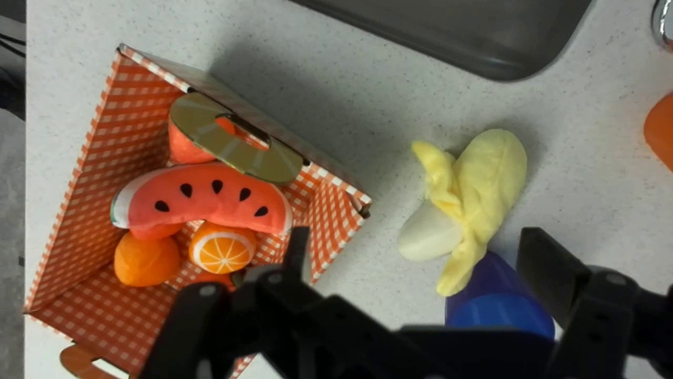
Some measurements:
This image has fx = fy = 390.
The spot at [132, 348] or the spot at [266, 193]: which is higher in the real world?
The spot at [132, 348].
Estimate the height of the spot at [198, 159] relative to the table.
Roughly 2.0 in.
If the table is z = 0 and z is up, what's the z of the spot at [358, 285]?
Roughly 0.0 in.
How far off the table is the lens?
Roughly 12.4 in.
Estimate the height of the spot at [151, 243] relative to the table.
Roughly 1.6 in.
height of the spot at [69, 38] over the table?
Roughly 0.0 in.
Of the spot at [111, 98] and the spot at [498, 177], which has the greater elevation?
The spot at [111, 98].
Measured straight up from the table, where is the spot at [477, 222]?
Roughly 2.5 in.
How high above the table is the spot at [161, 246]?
Roughly 1.5 in.
